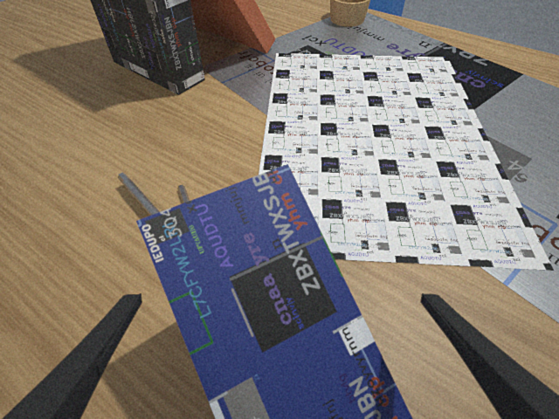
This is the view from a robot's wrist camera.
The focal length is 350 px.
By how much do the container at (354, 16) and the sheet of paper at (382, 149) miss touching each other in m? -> 0.081 metres
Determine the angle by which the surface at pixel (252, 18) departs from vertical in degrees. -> 1 degree
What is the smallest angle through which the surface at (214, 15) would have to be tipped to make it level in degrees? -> 57 degrees
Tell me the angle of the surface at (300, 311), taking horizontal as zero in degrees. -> 27 degrees
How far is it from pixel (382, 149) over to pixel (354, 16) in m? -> 0.259 metres
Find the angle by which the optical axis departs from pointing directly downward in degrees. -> 40 degrees
